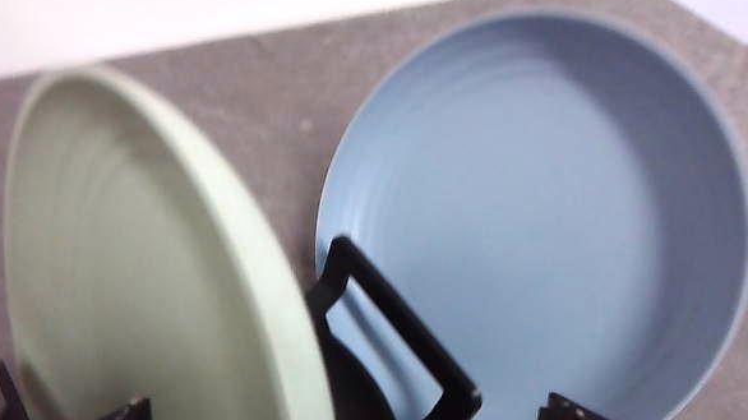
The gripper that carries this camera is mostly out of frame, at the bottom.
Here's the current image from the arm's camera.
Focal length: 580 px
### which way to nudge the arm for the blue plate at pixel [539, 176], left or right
The blue plate at pixel [539, 176]? right.

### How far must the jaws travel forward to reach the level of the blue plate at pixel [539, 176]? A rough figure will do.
Roughly 6 in ahead of the tips.

